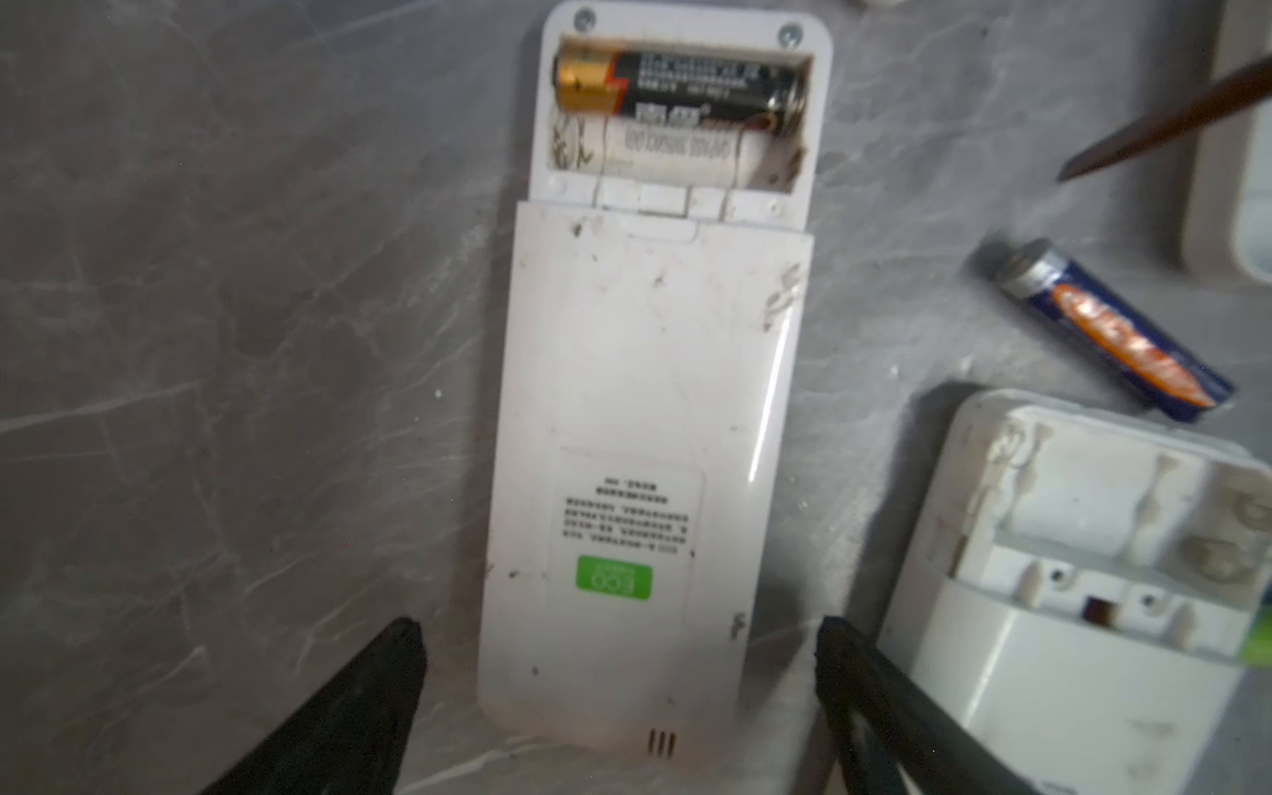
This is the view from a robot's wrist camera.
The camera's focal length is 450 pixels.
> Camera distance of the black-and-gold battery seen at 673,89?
8.1 cm
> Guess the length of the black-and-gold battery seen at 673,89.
4.6 cm
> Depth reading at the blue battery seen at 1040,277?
8.1 cm
